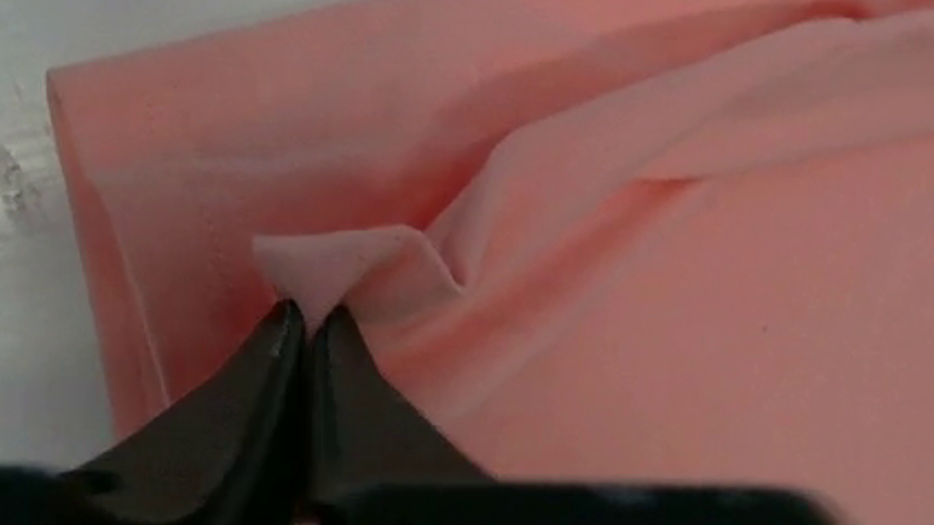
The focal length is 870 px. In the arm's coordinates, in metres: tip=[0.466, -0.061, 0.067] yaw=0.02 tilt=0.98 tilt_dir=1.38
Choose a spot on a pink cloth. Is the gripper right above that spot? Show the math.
Pink cloth: pixel (693, 211)
Going straight down, the gripper lands at: (251, 308)
Error right in the image ~ 0.120 m
Error up in the image ~ 0.026 m
Image right, in the arm's axes = (cos(yaw), sin(yaw)) = (cos(0.02), sin(0.02)) = (1.000, 0.020)
Image up, in the arm's axes = (-sin(yaw), cos(yaw)) = (-0.020, 1.000)
Move = error right * image right + error up * image up = 0.120 * (1.000, 0.020) + 0.026 * (-0.020, 1.000) = (0.119, 0.028) m
New position = tip + move = (0.466, -0.061) + (0.119, 0.028) = (0.585, -0.033) m
Length of the move = sqrt(0.119**2 + 0.028**2) = 0.122 m
Lined up (within 0.02 m)? 0.122 >= 0.02, so no
